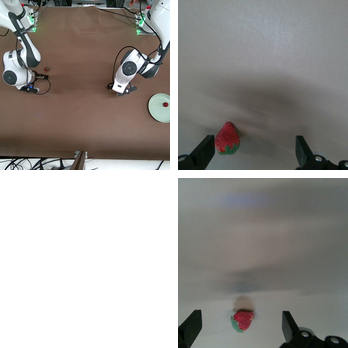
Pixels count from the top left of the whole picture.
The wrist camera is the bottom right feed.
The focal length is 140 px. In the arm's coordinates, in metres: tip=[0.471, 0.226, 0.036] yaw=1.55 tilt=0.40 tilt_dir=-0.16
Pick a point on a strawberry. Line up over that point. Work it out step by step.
Strawberry: at (242, 320)
Spot straight below the gripper: (246, 291)
Error right in the picture ≈ -0.004 m
Error up in the picture ≈ -0.040 m
Picture right, in the arm's axes = (cos(yaw), sin(yaw)) = (cos(1.55), sin(1.55)) = (0.021, 1.000)
Picture up, in the arm's axes = (-sin(yaw), cos(yaw)) = (-1.000, 0.021)
Move = error right · picture right + error up · picture up = -0.004 · (0.021, 1.000) + (-0.040) · (-1.000, 0.021) = (0.040, -0.005) m
Goal = tip + move = (0.471, 0.226) + (0.040, -0.005) = (0.511, 0.221) m
Length of the move = √(0.040² + (-0.005)²) = 0.040 m
Lined up before moving (within 0.02 m)? 0.040 ≥ 0.02, so no
